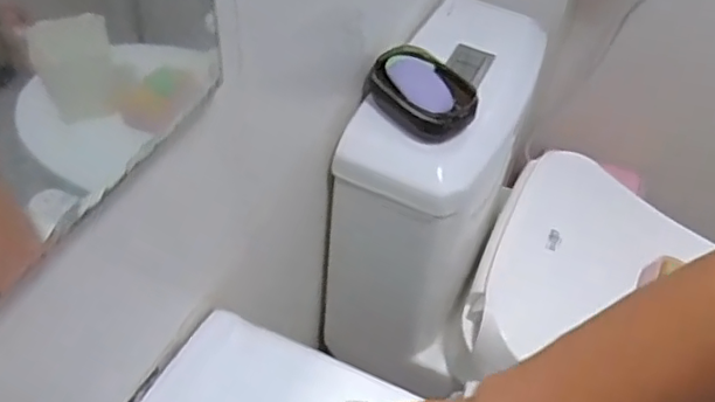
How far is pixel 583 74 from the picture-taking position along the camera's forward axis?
4.373 feet

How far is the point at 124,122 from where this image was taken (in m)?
1.104

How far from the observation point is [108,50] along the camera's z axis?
111.7cm

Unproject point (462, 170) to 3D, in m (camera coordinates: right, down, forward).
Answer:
(0.108, -0.032, 0.700)

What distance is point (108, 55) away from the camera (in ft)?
3.663

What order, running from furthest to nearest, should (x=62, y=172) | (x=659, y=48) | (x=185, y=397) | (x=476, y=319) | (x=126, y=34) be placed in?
(x=126, y=34) → (x=659, y=48) → (x=62, y=172) → (x=476, y=319) → (x=185, y=397)

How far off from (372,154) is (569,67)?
2.467 feet

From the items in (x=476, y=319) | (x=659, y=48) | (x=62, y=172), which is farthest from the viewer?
(x=659, y=48)

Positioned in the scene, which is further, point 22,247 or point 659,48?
point 659,48

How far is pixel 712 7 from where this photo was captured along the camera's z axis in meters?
1.173

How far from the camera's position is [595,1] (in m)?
1.142

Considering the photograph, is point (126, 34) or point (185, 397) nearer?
point (185, 397)

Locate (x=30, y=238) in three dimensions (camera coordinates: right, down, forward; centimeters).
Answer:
(-27.5, 3.2, 57.1)

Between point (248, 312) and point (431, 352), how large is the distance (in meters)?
0.332

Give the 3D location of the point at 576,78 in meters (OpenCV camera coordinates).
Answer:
(0.432, -0.241, 1.337)

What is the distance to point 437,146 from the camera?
0.698m

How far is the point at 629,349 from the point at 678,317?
0.034 m

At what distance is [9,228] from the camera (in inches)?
22.05

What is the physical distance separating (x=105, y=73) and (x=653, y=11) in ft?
3.096

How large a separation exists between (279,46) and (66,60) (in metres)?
0.558

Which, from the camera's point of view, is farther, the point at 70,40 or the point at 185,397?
the point at 70,40

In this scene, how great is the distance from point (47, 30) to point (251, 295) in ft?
2.264

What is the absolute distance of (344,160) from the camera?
0.714 meters
